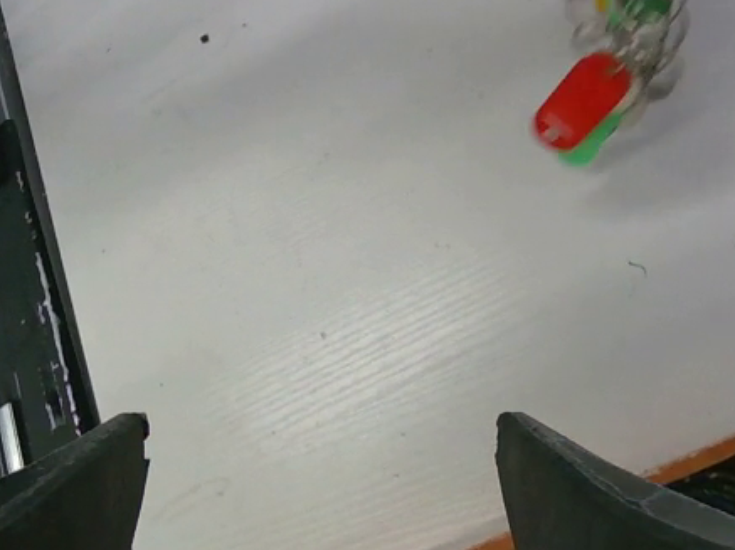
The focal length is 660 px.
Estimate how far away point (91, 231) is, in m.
0.430
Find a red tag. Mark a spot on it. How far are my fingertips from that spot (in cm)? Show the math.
Where the fingertips would meet: at (321, 424), depth ≈ 14.9 cm
Red tag: at (596, 86), depth ≈ 24.6 cm
Forward = object depth - fingertip depth = 24.6 - 14.9 = 9.7 cm
Right of the fingertips ≈ 10.2 cm
Down from the fingertips ≈ -11.6 cm
Distance = sqrt(forward^2 + right^2 + down^2) = sqrt(9.7^2 + 10.2^2 + (-11.6)^2) = 18.2 cm
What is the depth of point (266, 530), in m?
0.347
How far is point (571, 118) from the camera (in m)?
0.255
